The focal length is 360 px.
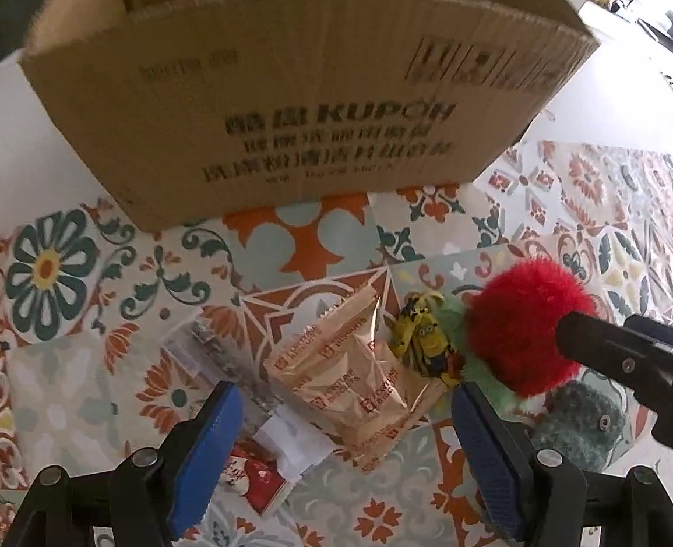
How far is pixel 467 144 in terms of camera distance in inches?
7.27

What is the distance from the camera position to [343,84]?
12.4 cm

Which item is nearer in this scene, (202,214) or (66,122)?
(66,122)

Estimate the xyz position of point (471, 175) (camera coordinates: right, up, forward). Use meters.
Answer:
(0.093, 0.069, 0.230)

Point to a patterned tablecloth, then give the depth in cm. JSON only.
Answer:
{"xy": [60, 412], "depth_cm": 16.4}

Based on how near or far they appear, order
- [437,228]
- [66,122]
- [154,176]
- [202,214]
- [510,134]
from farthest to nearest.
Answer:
[437,228] → [202,214] → [510,134] → [154,176] → [66,122]

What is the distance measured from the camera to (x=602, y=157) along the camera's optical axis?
29.3cm

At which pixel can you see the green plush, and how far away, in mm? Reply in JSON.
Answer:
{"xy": [453, 318], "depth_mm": 189}

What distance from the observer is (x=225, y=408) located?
0.100 m

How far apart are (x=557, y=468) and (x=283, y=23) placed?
14.3 centimetres

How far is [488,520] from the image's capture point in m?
0.178

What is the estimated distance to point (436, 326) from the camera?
189mm

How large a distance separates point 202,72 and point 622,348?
6.54 inches

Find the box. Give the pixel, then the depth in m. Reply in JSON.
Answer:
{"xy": [293, 120], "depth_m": 0.140}

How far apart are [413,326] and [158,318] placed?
14.7 cm

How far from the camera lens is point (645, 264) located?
26.0 cm

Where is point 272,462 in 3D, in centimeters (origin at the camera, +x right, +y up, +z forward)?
(-3.3, -9.6, 16.3)

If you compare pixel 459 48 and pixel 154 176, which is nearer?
pixel 459 48

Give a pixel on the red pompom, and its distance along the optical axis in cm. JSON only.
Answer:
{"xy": [523, 327], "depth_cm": 15.5}

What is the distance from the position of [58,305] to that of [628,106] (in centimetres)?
68.4

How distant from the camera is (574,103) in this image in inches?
12.36
